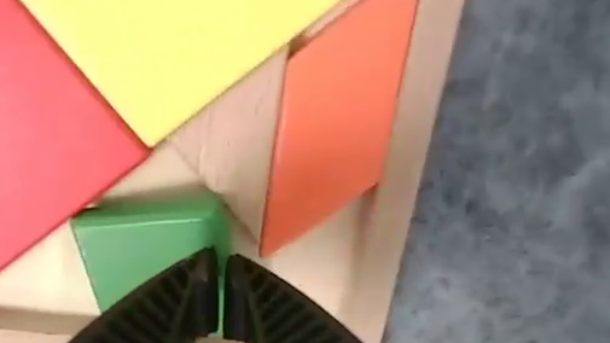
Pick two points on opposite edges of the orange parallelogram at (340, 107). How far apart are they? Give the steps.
Real span ≈ 2.6 cm
Edges: (282, 95), (393, 119)
Span in the image = √((393 − 282)² + (119 − 95)²) = 114 px
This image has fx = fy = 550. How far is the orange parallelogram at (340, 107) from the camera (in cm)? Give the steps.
Depth = focal length × real span / span in the image = 550 × 2.6 / 114 = 12.5 cm
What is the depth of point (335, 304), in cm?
14.5
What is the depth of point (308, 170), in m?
0.128
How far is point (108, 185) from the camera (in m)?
0.128
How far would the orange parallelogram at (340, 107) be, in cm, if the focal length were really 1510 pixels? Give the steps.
Depth = focal length × real span / span in the image = 1510 × 2.6 / 114 = 34.4 cm
